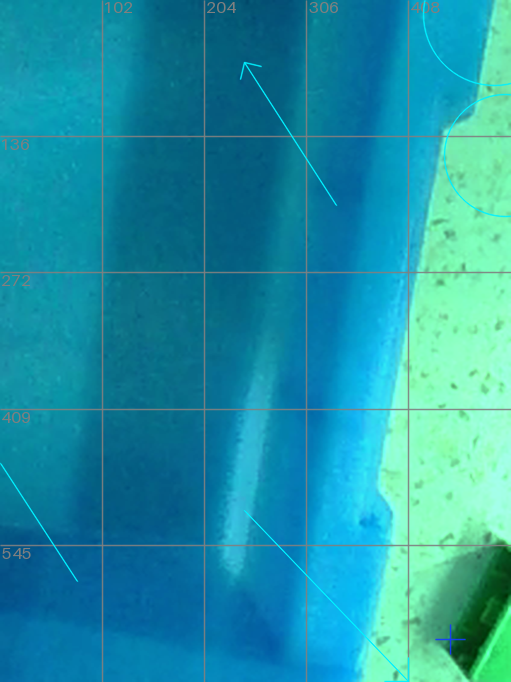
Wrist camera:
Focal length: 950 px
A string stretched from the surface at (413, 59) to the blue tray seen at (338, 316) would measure 44 mm.
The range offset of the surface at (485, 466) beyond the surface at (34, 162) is 30 mm.
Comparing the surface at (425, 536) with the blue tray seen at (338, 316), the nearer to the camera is the blue tray seen at (338, 316).
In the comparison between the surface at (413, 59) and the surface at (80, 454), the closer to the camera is the surface at (413, 59).
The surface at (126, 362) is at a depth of 206 mm.
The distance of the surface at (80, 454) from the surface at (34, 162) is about 63 mm.
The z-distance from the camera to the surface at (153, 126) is 199 mm.
